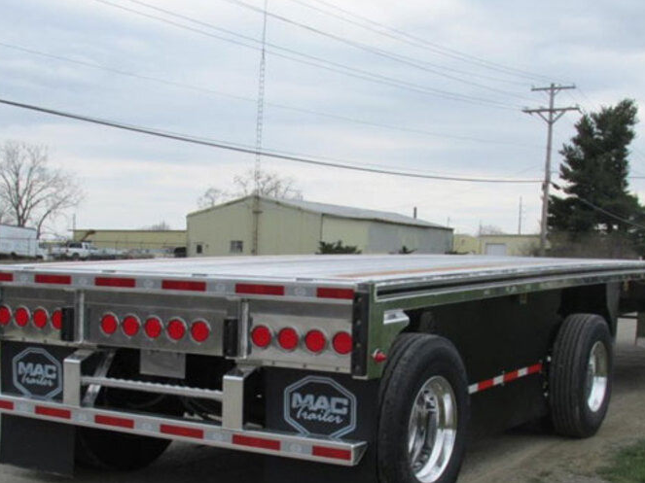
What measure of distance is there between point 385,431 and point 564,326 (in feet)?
10.4

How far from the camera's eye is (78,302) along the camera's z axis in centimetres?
454

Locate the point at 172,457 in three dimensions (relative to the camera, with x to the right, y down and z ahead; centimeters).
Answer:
(-111, 160, 581)

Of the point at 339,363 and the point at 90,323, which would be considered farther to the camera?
the point at 90,323

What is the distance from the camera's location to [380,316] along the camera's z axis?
3731 mm

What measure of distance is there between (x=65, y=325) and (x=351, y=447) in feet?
6.22

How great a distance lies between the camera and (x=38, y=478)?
16.8 feet

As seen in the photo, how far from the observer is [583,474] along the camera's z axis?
5.36m

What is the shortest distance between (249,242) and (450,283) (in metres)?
52.2

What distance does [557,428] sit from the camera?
639 cm

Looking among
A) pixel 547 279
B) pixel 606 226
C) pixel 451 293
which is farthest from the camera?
pixel 606 226

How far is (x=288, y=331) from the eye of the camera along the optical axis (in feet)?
12.7

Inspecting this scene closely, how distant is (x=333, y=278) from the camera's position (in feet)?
12.7

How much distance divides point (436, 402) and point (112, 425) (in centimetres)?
181

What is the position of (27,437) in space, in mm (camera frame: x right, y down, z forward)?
(-1832, 1223, 4900)

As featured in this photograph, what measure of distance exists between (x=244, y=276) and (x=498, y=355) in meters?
2.27

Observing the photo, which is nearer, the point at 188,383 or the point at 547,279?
the point at 188,383

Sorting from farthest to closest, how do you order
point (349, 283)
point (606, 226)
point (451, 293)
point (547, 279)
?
point (606, 226)
point (547, 279)
point (451, 293)
point (349, 283)

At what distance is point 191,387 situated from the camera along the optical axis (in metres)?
4.55

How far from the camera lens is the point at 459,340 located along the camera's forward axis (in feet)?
16.2

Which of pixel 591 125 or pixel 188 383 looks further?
pixel 591 125

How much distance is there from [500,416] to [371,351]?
2.32 metres

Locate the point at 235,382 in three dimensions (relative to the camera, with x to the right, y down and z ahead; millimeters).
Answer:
(-435, 709, 3928)
